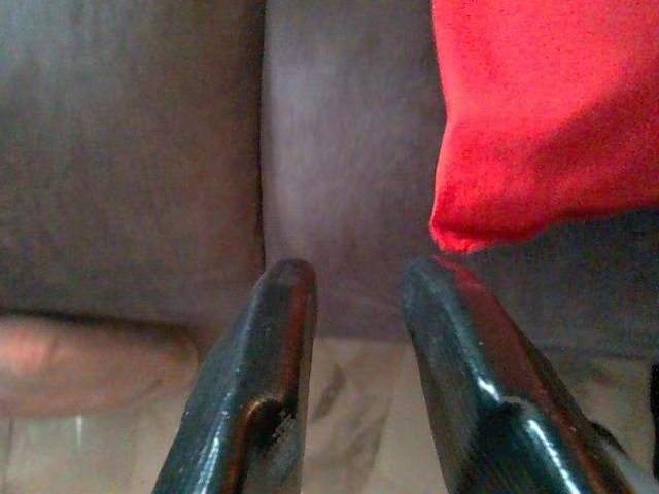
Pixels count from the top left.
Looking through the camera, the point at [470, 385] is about 6 cm away.
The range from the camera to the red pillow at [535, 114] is 16 cm.
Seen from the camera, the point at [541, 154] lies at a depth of 16 cm.
